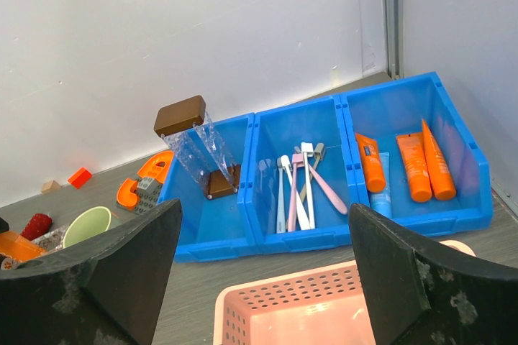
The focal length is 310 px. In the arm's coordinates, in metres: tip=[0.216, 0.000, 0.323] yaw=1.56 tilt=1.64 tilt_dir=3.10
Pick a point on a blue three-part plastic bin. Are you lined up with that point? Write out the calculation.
Blue three-part plastic bin: at (227, 231)
Going straight down, the gripper lands: below the picture
Offset right in the picture ≈ -0.177 m
Offset up in the picture ≈ 0.214 m
Picture right, in the arm's axes = (cos(yaw), sin(yaw)) = (cos(1.56), sin(1.56)) = (0.011, 1.000)
Picture up, in the arm's axes = (-sin(yaw), cos(yaw)) = (-1.000, 0.011)
Move = offset right × picture right + offset up × picture up = -0.177 × (0.011, 1.000) + 0.214 × (-1.000, 0.011) = (-0.216, -0.175) m
Goal = tip + move = (0.216, 0.000) + (-0.216, -0.175) = (0.000, -0.175) m
Distance to move = √((-0.216)² + (-0.175)²) = 0.278 m
Lined up (within 0.02 m)? 0.278 ≥ 0.02, so no
